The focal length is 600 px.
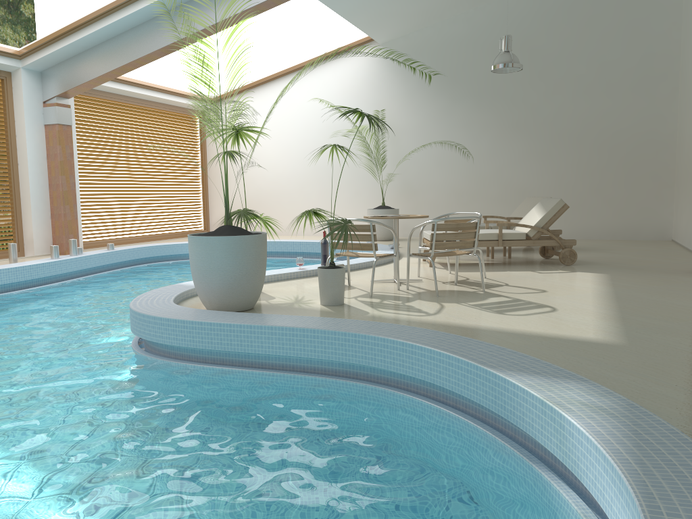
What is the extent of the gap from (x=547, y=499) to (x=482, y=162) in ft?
34.6

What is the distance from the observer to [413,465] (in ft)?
8.85

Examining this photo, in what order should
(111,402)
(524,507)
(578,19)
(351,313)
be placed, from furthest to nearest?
(578,19)
(351,313)
(111,402)
(524,507)

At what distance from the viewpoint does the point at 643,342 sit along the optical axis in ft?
12.4

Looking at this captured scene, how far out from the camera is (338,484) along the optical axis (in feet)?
8.33

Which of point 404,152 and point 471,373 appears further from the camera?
point 404,152

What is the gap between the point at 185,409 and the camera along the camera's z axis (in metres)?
3.45

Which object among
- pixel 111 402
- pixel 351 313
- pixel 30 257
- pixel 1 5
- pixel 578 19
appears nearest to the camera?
pixel 111 402

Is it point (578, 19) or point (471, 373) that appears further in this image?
point (578, 19)

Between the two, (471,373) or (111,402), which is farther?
(111,402)

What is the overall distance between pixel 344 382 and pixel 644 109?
9.79m

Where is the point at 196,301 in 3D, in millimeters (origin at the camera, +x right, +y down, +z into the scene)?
(-1376, 388, 5509)

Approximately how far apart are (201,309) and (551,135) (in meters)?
9.22

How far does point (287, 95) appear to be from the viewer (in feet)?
45.2

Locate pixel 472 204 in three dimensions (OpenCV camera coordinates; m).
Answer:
(2.63, -1.15, 12.50)

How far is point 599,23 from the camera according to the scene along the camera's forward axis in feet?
36.9

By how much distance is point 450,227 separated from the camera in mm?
5669

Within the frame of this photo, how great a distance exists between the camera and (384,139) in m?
13.0

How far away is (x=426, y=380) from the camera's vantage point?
3.49 metres

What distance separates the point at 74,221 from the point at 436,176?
7097 millimetres

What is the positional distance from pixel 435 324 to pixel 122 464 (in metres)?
2.42

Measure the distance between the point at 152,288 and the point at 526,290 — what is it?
15.9 ft

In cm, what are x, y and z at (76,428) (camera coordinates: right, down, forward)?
(-144, 90, 319)
